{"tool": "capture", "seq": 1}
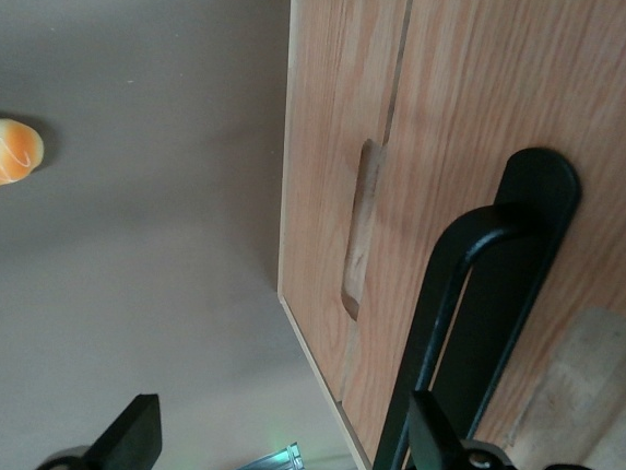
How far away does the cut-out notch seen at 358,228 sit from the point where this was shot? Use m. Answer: Around 0.271 metres.
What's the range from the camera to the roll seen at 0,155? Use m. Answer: Around 0.285 metres.
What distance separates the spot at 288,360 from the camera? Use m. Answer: Around 0.534 metres.
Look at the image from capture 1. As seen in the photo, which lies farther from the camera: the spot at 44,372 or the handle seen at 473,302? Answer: The spot at 44,372.
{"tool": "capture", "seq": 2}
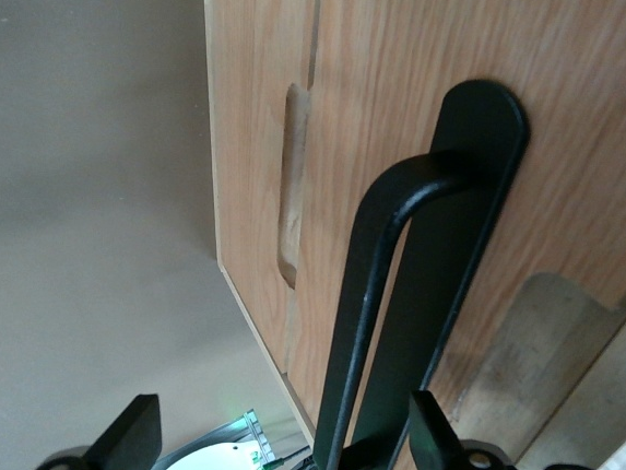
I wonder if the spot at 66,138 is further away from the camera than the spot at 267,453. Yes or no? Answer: No.
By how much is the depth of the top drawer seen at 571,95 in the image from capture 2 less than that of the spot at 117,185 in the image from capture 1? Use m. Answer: 0.258 metres.
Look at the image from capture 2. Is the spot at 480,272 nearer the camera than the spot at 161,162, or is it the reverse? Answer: The spot at 480,272.
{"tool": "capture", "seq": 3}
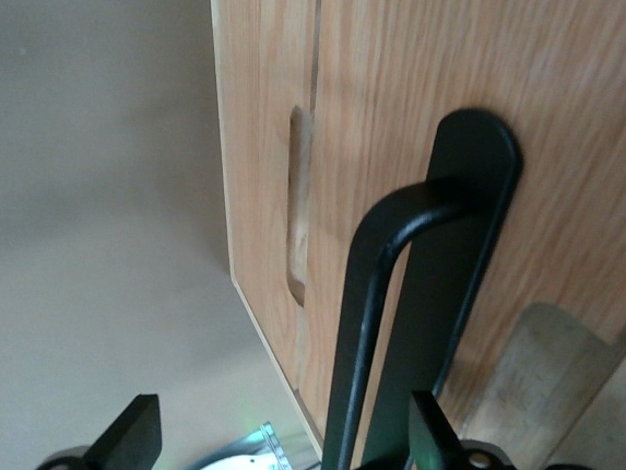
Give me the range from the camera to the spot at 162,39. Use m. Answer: Around 0.302 metres.
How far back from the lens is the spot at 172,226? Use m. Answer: Around 0.383 metres.
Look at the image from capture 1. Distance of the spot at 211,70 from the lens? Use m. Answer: Around 0.333 metres.
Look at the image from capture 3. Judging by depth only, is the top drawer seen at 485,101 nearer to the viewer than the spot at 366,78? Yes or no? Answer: Yes.
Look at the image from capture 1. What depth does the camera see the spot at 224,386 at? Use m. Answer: Around 0.515 metres.
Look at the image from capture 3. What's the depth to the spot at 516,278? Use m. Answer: Around 0.111 metres.
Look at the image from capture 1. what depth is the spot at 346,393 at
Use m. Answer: Around 0.319 metres.
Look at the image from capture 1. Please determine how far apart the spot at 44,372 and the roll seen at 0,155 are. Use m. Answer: Around 0.238 metres.
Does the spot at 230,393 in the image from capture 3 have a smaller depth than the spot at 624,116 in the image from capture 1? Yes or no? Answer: No.
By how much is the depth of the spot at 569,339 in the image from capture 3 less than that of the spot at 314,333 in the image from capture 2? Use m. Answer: 0.153 metres.
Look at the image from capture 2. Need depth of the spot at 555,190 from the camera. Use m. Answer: Around 0.100 metres.
